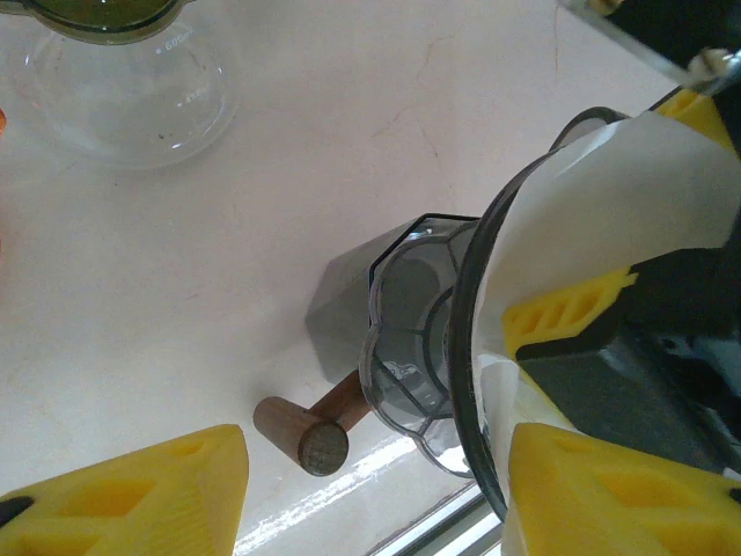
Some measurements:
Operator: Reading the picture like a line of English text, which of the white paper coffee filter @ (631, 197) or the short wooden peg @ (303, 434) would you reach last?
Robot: the white paper coffee filter
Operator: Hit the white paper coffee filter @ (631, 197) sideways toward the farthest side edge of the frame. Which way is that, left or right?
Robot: left
